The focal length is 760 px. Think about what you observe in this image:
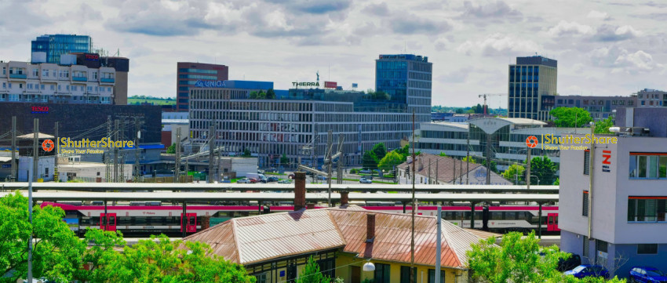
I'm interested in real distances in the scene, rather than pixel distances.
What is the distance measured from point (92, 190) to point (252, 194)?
19689mm

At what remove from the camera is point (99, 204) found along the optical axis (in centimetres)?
6134

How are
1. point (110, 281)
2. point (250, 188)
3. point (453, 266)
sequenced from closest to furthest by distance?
point (110, 281)
point (453, 266)
point (250, 188)

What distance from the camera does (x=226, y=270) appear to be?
3114 cm

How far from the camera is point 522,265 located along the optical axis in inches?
1323

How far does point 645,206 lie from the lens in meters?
48.4

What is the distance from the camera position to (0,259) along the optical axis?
30812 millimetres

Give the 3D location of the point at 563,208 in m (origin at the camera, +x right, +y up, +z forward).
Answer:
(16.01, -4.65, 53.00)

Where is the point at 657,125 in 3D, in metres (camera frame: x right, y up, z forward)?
(21.47, 1.04, 50.41)

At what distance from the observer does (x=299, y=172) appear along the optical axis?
47844 mm

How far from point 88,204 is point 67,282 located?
30.6 metres

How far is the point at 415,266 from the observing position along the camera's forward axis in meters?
41.5

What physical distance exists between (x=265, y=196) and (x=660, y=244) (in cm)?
2775

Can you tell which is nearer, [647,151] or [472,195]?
[647,151]

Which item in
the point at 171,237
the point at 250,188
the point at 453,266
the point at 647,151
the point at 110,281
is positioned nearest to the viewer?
the point at 110,281

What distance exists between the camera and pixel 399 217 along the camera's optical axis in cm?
4550

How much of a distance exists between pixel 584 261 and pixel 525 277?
62.2ft

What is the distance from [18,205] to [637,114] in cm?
3941

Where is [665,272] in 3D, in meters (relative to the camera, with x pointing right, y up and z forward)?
(21.05, -8.32, 48.25)

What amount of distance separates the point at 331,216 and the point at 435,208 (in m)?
18.3

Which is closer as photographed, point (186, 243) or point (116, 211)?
point (186, 243)

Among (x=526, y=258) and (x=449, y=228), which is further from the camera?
(x=449, y=228)

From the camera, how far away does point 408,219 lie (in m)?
44.6
